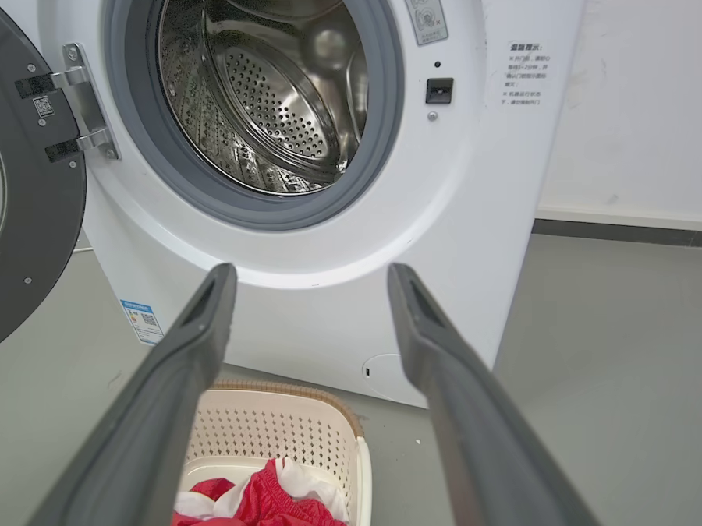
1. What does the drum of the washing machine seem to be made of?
Shiny metal
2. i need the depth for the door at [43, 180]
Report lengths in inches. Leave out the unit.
15.6
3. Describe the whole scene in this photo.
A white front-loading washing machine stands on a grey floor with its round door swung open to the left. In front of it is a light-coloured basket holding red and white fabric. Two dark grey gripper fingers reach in from the bottom of the view.
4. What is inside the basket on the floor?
Red and white fabric
